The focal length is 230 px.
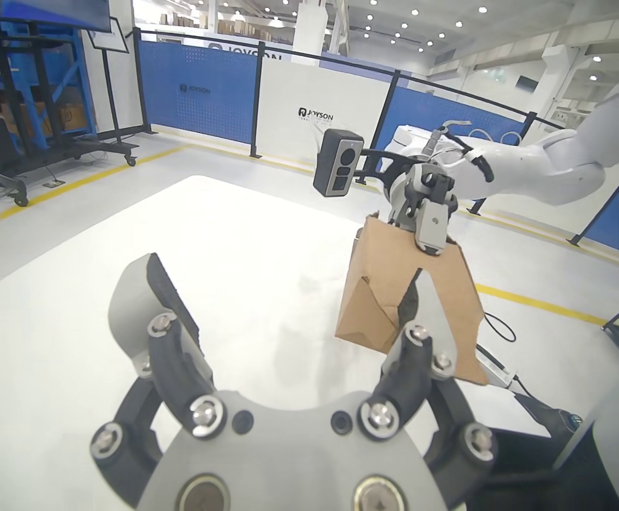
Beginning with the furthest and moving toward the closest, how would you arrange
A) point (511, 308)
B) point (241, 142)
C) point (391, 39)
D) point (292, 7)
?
point (391, 39)
point (292, 7)
point (241, 142)
point (511, 308)

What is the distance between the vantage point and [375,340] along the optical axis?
15.8 cm

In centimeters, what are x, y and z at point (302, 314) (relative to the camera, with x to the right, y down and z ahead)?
(1.0, 8.2, 34.8)

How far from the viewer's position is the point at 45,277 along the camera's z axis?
291 mm

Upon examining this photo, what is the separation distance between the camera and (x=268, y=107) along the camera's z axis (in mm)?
2633

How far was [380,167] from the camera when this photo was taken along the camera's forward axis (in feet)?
1.01

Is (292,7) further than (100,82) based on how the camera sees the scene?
Yes

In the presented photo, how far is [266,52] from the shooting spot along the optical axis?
249.3cm

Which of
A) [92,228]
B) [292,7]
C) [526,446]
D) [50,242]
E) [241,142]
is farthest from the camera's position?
[292,7]

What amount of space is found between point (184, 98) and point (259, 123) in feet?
3.27

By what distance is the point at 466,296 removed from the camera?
158mm

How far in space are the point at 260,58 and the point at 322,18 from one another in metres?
2.14

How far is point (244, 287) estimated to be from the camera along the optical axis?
366 millimetres

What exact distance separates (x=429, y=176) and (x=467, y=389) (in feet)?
2.14

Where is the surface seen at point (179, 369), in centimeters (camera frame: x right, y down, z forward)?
(-3.5, 3.3, 6.9)

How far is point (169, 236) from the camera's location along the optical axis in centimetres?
42.0

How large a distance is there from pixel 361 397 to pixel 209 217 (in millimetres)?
502

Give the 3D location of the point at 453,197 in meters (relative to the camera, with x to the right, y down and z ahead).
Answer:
(0.149, -0.059, 0.214)

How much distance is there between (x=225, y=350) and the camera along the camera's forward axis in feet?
0.91

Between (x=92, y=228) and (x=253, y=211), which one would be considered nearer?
(x=92, y=228)

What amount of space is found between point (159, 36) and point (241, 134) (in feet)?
5.21

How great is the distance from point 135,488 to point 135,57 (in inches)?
155.52

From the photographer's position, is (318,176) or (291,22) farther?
(291,22)
